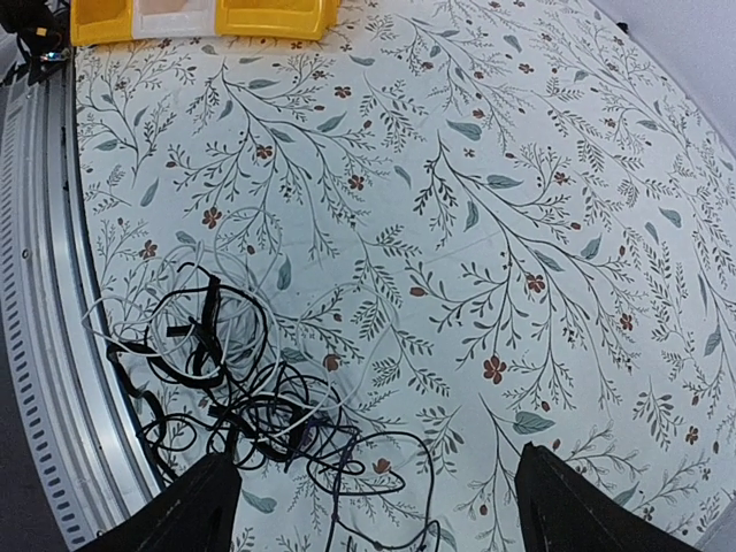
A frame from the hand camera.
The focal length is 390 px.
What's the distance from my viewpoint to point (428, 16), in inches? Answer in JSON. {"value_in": 15.2}
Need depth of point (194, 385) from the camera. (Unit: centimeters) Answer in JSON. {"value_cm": 23.3}
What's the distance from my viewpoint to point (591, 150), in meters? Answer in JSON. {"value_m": 0.328}
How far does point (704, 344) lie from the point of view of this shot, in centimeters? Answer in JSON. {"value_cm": 26.7}
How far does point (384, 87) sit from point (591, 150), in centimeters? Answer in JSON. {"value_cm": 21.1}
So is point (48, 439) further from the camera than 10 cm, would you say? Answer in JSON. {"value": true}
